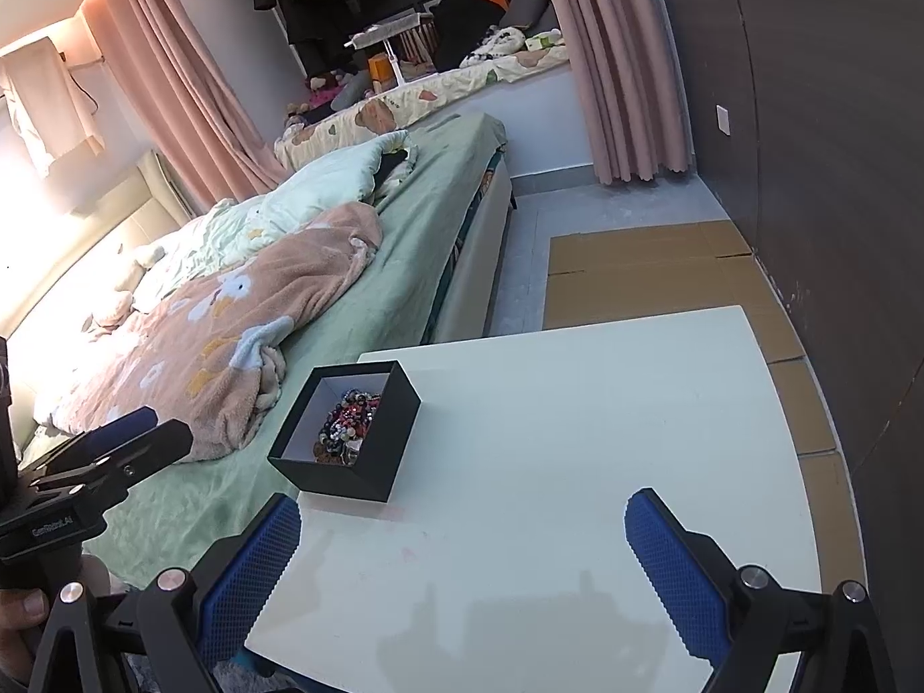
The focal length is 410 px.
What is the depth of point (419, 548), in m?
0.31
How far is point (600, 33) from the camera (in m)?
1.04
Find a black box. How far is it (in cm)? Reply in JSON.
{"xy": [370, 479], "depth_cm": 32.8}
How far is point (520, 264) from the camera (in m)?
1.38
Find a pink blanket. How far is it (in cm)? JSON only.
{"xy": [202, 358], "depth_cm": 50.9}
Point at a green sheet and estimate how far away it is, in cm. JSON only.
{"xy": [177, 513], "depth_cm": 43.8}
